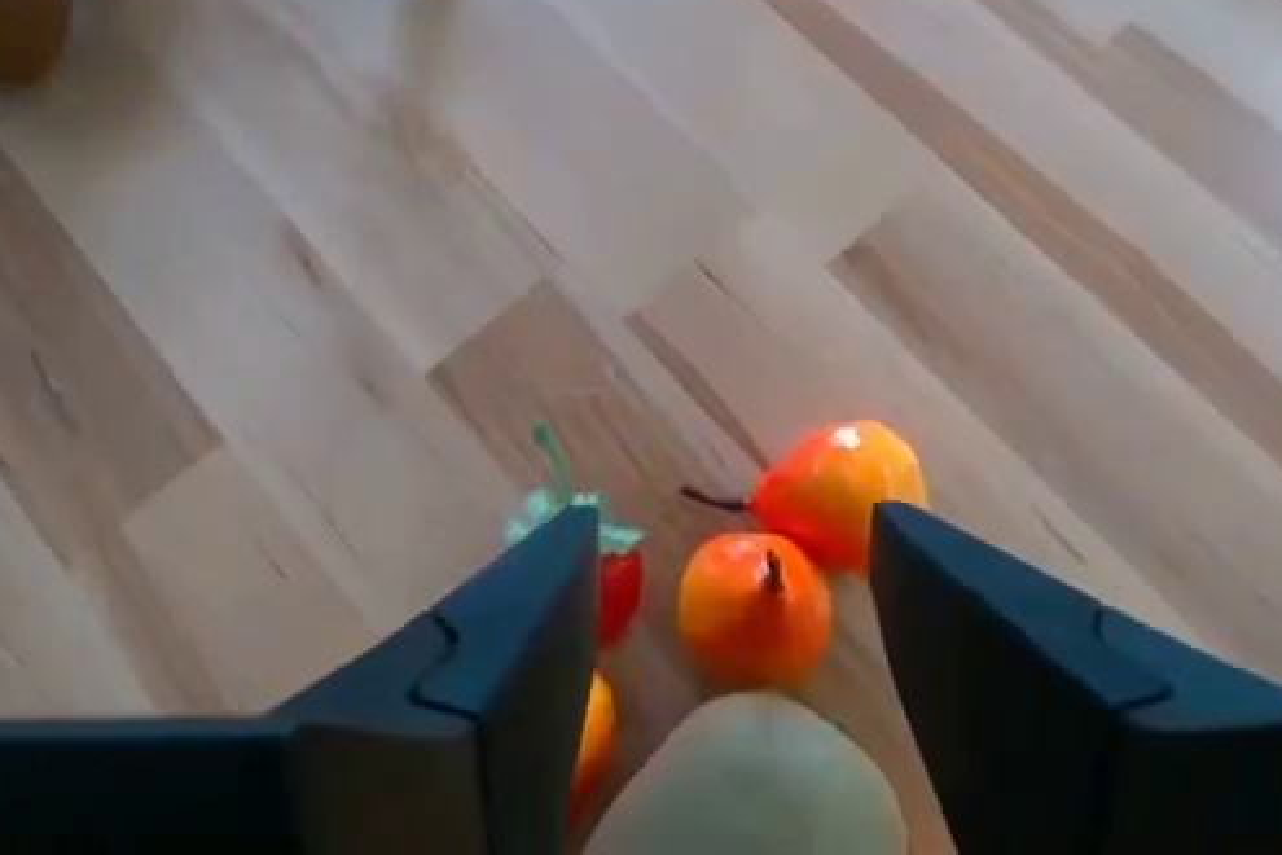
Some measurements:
open gripper how much for the orange fruit at (x=752, y=599), in cm?
3

